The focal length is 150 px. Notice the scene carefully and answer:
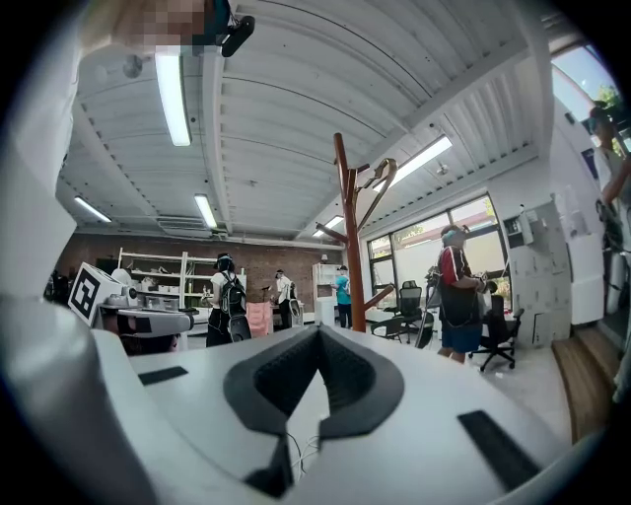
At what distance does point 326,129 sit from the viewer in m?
1.476

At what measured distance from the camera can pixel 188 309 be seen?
5.772ft

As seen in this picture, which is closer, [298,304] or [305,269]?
[298,304]

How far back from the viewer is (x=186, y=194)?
2.288 m

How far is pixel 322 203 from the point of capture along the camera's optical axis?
3.054m

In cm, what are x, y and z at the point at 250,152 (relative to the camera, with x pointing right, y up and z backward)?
(-90.5, 138.0, -170.1)

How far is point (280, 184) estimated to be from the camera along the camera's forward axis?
246.2 centimetres

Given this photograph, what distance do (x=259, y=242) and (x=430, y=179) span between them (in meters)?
4.447

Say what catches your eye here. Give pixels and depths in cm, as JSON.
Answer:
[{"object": "pole", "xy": [351, 237], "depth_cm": 38.4}]

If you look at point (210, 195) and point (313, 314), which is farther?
point (313, 314)

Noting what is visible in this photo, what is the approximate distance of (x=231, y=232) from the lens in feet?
13.094

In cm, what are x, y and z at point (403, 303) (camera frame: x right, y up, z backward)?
(191.2, -110.1, -294.4)

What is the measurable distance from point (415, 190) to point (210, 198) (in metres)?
4.231

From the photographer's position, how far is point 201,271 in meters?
3.571

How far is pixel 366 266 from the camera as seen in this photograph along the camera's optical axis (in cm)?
482.9

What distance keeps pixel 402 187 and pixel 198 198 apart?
369.0cm

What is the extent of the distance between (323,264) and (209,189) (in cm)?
392.9

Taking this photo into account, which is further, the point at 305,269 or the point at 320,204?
the point at 305,269
